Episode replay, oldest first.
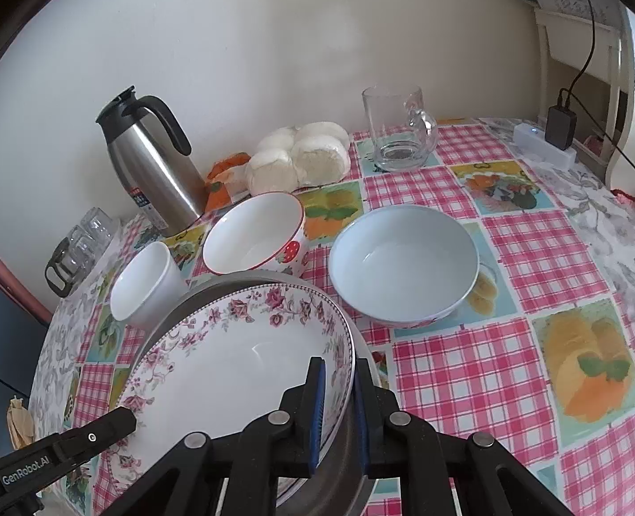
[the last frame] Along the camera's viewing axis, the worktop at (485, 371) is 16.5 cm out.
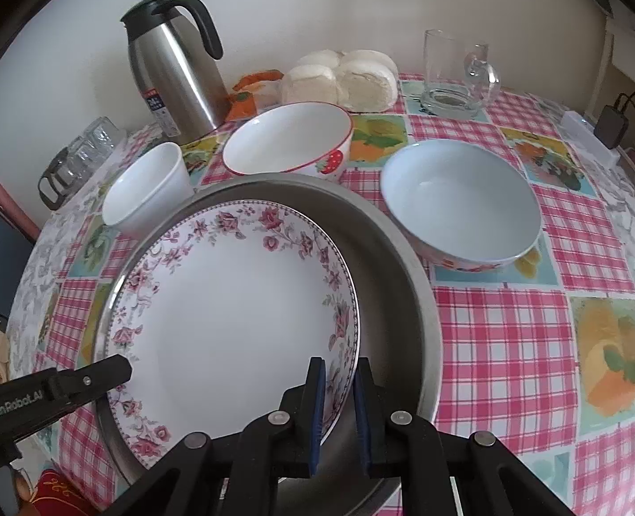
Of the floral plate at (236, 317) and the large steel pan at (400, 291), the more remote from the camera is the floral plate.
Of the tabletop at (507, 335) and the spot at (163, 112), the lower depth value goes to the tabletop at (507, 335).
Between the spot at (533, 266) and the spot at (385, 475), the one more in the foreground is the spot at (385, 475).
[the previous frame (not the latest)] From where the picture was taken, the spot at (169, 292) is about 28.0 cm away.
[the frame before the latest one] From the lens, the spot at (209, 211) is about 41.2 cm away.
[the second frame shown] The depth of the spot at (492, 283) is 17.3 cm.
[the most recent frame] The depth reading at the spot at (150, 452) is 11.5 cm.
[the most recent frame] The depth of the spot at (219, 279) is 18.3 cm.
